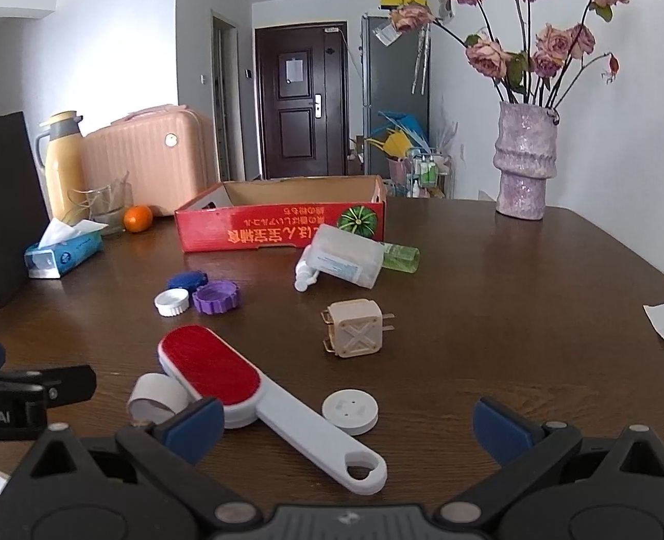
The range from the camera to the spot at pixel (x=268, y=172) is 5113 mm.
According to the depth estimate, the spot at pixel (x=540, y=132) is 637 mm from the camera.
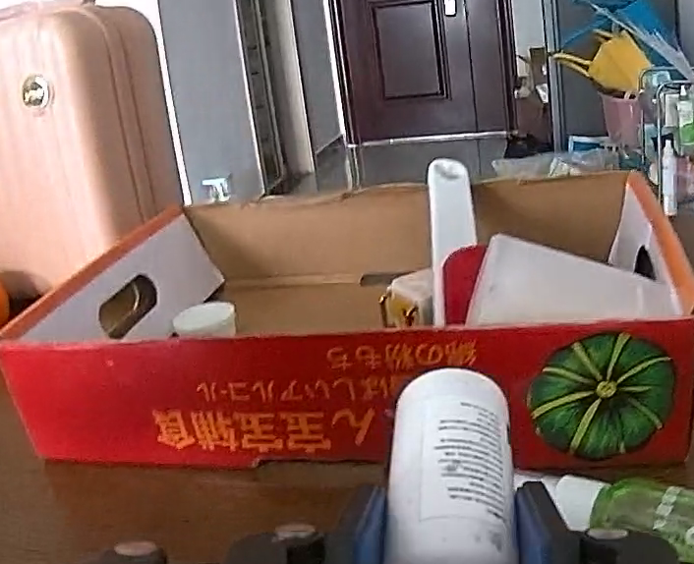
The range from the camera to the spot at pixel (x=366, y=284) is 519 mm.
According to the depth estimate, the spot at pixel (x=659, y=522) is 211 mm from the camera.
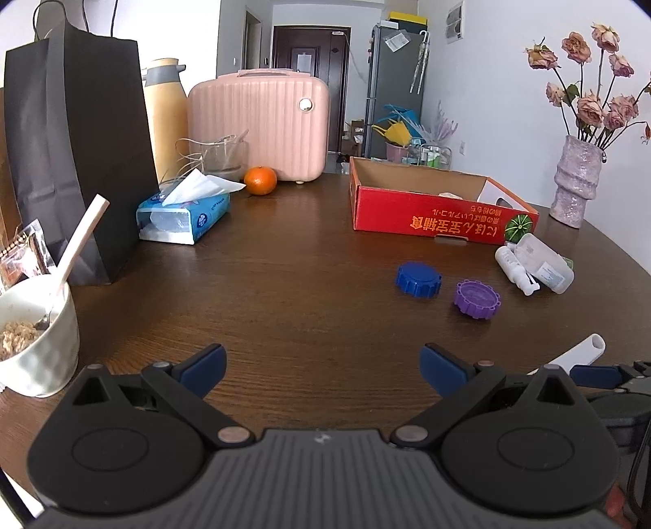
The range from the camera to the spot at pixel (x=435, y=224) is 448 mm.
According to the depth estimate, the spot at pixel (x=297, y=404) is 211 mm from the camera.
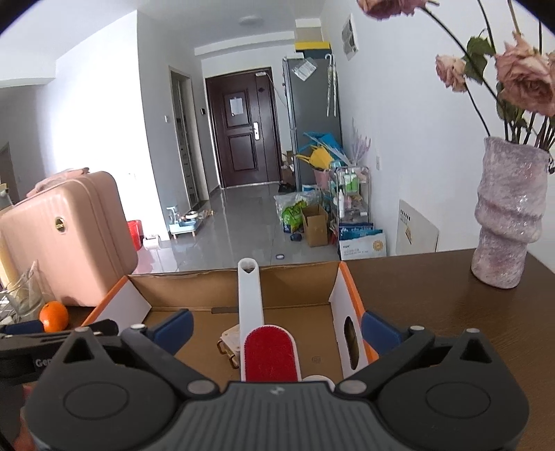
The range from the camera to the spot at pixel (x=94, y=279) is 353 mm.
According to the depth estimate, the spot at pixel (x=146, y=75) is 2019 mm from the camera.
